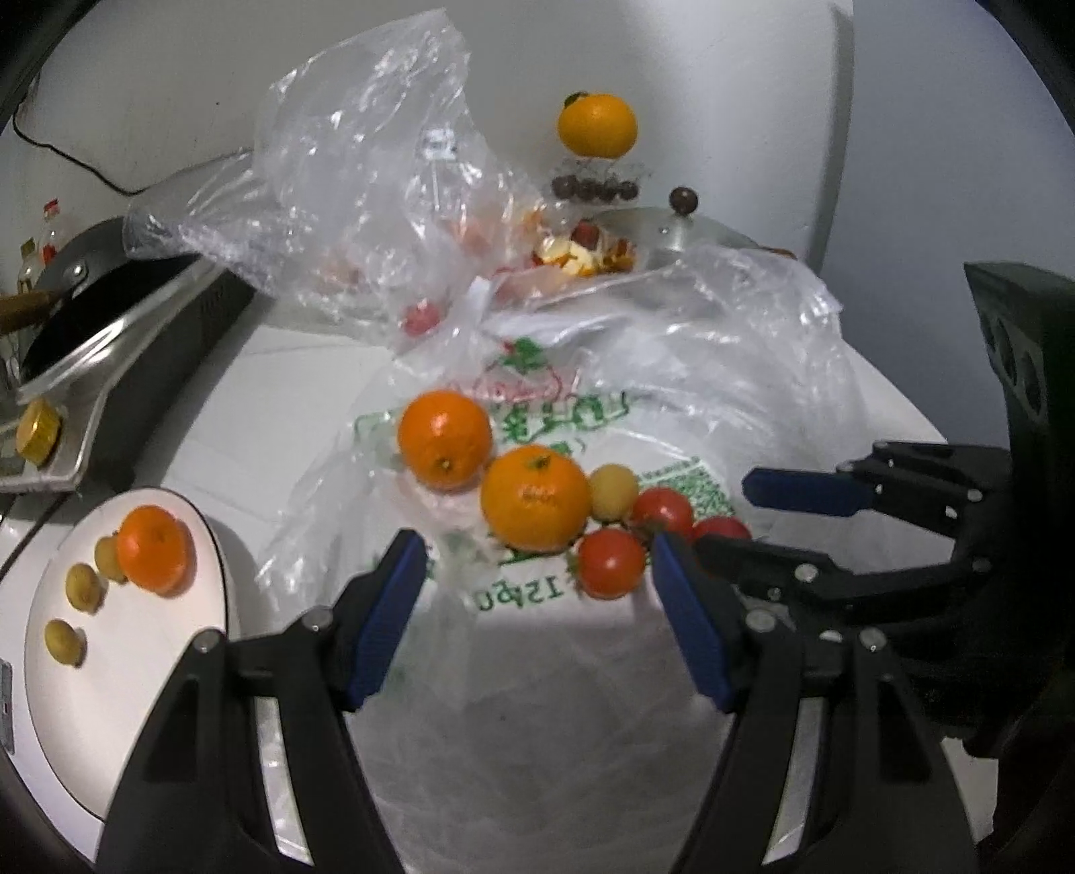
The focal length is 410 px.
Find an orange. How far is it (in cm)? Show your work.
Pixel: (535, 493)
Edge pixels: (480, 498), (590, 498)
Size in pixels = 590 - 480 = 110 px
True size ≈ 4.3 cm
Distance = focal length * true size / size in pixels = 410 * 4.3 / 110 = 16.0 cm
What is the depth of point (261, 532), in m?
0.17
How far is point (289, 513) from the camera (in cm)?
17.6
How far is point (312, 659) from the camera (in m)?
0.06
